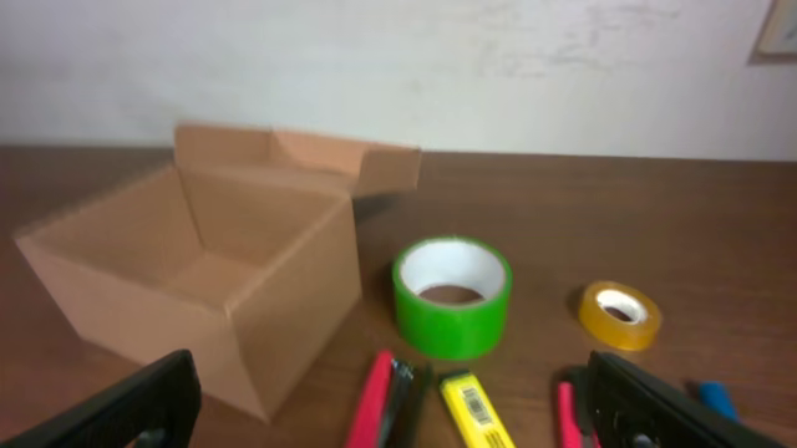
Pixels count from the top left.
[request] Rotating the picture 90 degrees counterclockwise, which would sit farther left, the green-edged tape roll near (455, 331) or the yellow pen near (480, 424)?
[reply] the green-edged tape roll
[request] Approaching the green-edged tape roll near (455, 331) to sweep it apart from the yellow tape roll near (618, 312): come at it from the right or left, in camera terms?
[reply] right
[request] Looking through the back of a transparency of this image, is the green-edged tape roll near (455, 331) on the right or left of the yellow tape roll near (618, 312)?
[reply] right
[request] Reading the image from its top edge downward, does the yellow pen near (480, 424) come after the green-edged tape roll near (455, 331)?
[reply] yes
